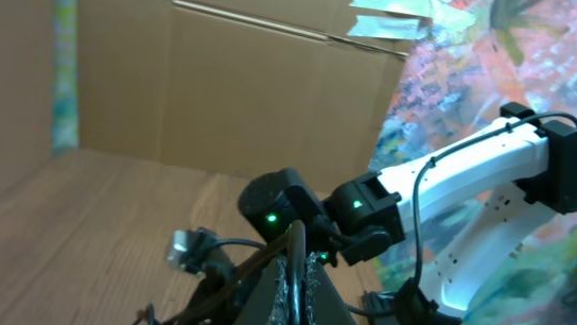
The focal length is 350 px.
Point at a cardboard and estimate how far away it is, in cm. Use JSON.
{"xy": [226, 90], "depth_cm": 89.9}
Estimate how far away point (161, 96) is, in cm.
89.3
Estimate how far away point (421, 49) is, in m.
0.92
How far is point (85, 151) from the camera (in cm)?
91.9
